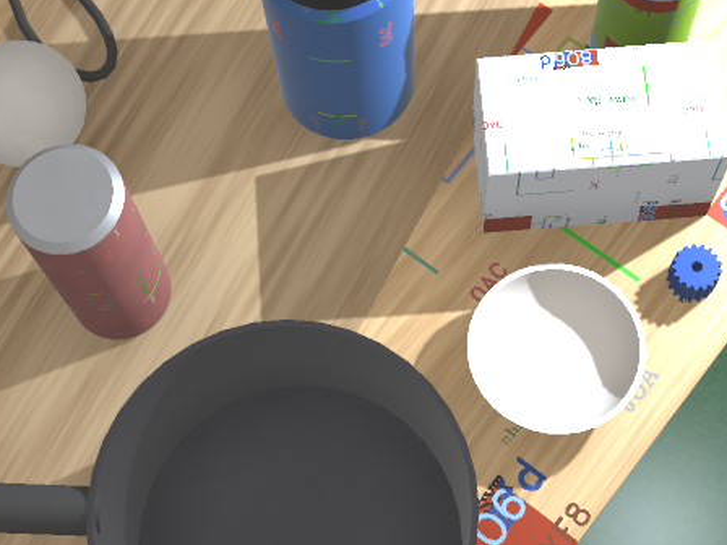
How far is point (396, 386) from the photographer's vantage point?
69.5 centimetres

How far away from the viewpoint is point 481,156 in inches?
29.47

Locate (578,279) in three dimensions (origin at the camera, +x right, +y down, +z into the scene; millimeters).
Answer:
(109, 4, 750)

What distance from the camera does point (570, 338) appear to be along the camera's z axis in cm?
75.4

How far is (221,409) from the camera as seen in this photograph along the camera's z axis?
749 mm

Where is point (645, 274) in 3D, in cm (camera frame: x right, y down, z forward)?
(14.6, 0.1, 76.8)

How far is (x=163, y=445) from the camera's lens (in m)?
0.72

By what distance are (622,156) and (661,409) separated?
0.431ft

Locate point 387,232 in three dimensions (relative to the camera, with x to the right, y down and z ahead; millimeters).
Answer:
(12, -21, 782)

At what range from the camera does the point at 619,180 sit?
0.72m

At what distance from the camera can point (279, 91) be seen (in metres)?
0.81

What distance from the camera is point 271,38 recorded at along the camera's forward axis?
2.407 ft

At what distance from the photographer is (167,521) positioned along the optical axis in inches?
28.75
